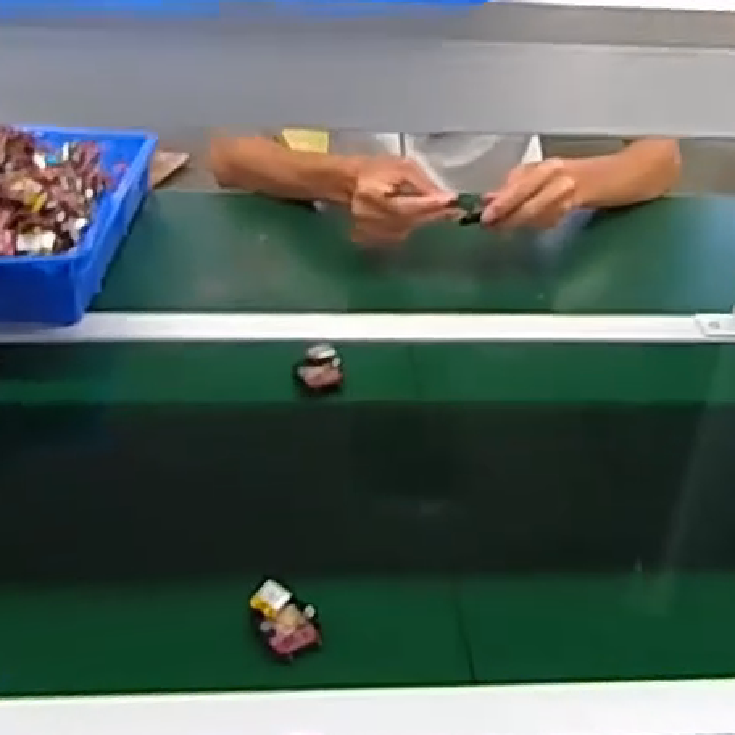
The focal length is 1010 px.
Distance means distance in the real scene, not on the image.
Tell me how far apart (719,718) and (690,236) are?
0.772 metres

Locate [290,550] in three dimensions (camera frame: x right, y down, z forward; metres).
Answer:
(-0.066, 0.156, 0.871)

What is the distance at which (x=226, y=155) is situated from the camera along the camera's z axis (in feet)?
3.777

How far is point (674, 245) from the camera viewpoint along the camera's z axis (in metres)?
1.249

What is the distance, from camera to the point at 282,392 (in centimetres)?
88.3

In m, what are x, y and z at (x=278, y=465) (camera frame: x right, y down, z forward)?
(-0.077, 0.084, 0.877)

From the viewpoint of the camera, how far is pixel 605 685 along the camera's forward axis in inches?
24.01

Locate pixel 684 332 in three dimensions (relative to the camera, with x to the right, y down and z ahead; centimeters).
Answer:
(31.0, -3.5, 98.7)

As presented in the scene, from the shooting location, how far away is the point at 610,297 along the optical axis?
1316 millimetres

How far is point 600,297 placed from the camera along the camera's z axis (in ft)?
4.334

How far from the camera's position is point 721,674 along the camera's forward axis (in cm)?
60.2

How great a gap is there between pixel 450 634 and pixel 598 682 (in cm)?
9.7

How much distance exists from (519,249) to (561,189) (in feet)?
0.572

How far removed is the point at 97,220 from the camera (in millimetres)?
937

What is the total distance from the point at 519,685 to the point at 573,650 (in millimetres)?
42

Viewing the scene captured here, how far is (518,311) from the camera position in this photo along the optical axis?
1.062m

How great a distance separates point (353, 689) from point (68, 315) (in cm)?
45.1
